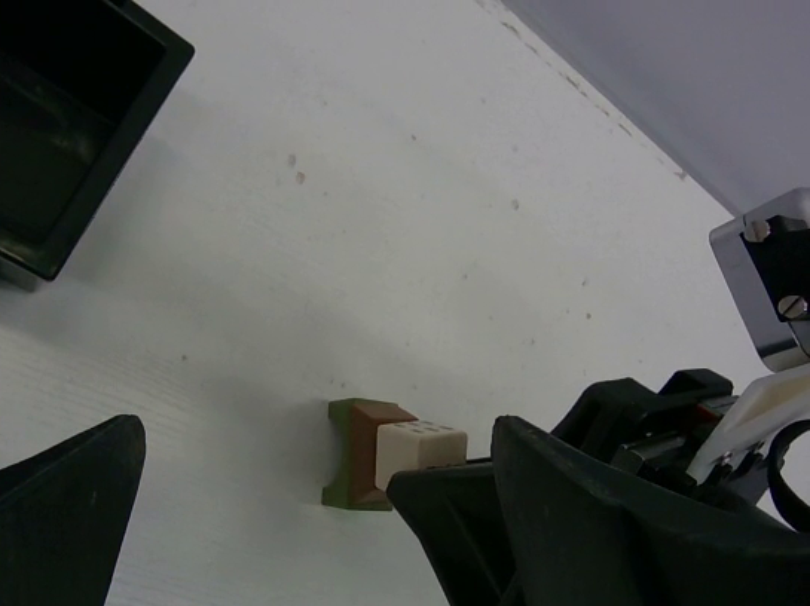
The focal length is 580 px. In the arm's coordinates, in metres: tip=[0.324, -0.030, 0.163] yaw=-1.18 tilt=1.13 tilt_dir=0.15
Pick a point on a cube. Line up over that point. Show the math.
Cube: pixel (415, 444)
Spot straight below the gripper: (169, 476)
Offset right in the image: about 0.085 m
Offset up in the image: about 0.012 m
Image right, in the arm's axes = (cos(yaw), sin(yaw)) = (cos(-1.18), sin(-1.18)) = (0.381, -0.925)
Image up, in the arm's axes = (-sin(yaw), cos(yaw)) = (0.925, 0.381)
Move = offset right * image right + offset up * image up = 0.085 * (0.381, -0.925) + 0.012 * (0.925, 0.381) = (0.043, -0.074) m
New position = tip + move = (0.324, -0.030) + (0.043, -0.074) = (0.367, -0.104) m
Distance to move = sqrt(0.043^2 + (-0.074)^2) = 0.086 m
Lined up before moving (within 0.02 m)? 0.086 >= 0.02, so no
